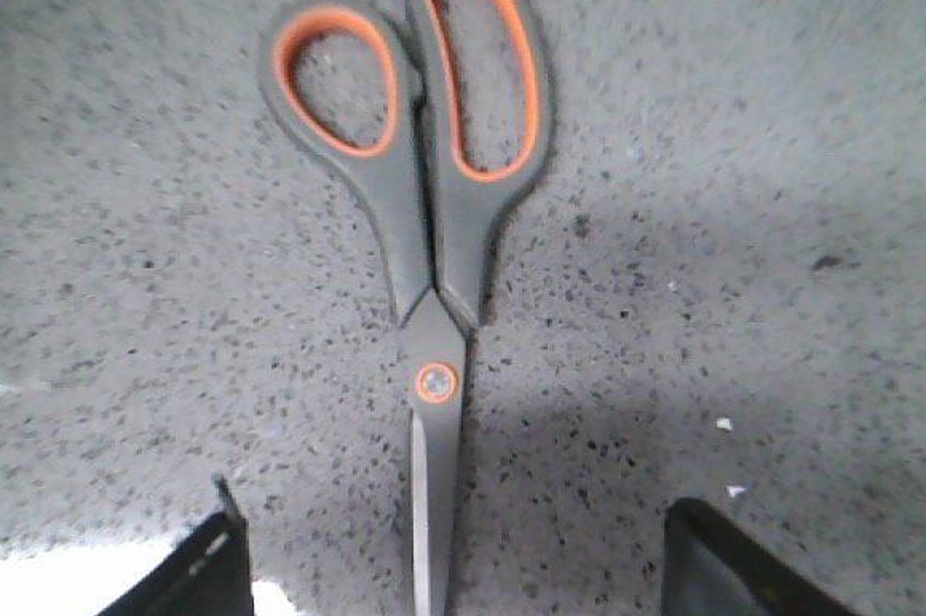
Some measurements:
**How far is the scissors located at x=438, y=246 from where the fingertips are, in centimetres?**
10.5 centimetres

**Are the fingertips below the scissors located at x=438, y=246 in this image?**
yes

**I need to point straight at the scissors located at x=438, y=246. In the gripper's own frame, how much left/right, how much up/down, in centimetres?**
left: 0.5 centimetres, then up: 2.4 centimetres

